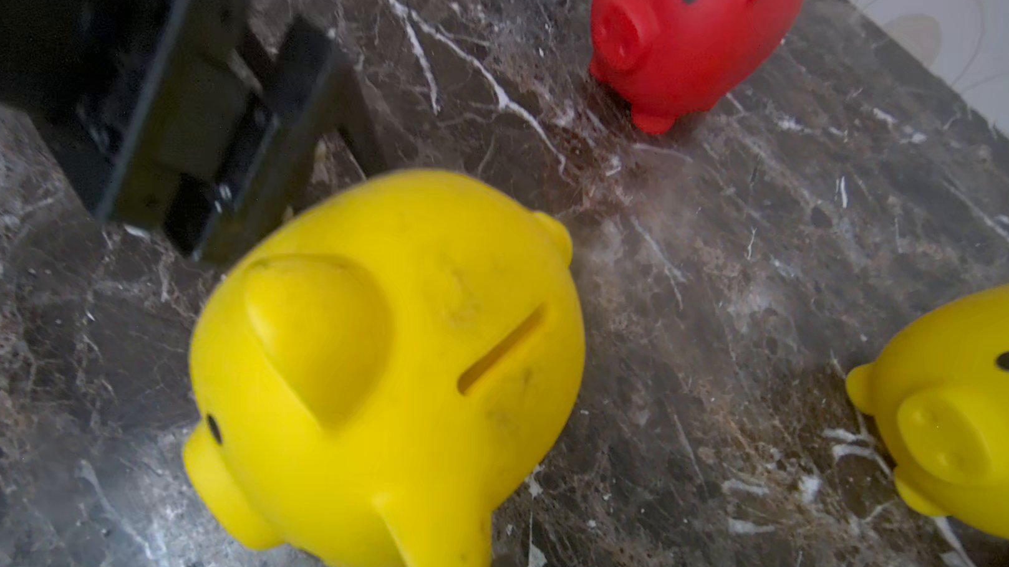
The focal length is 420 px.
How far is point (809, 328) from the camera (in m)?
0.241
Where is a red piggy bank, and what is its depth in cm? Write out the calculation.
Position in the image: (687, 38)
Edge pixels: (593, 54), (771, 54)
Apparent size = 771 − 593 = 178 px
Actual size ≈ 9.7 cm
Distance from the camera = focal length × actual size / apparent size = 420 × 9.7 / 178 = 22.9 cm
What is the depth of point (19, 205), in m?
0.205
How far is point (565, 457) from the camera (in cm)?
19.5
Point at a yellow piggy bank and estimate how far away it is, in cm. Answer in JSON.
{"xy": [385, 374], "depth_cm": 7.6}
